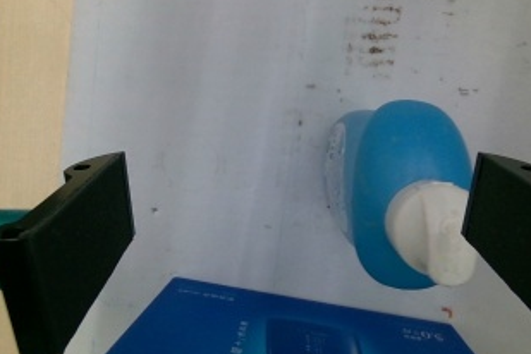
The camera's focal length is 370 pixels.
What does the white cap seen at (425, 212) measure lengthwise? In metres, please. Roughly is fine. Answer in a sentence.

In the real world, the longest dimension of the white cap seen at (425, 212) is about 0.03m.

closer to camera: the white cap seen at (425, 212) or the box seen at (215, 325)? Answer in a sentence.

Of the white cap seen at (425, 212) and the box seen at (215, 325), nearest the camera position is the white cap.

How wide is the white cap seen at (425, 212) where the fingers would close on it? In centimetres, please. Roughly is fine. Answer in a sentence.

For the white cap seen at (425, 212), the width is 2cm.

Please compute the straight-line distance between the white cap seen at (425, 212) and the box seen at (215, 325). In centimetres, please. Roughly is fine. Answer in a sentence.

A straight line from the white cap seen at (425, 212) to the box seen at (215, 325) would be 19cm long.

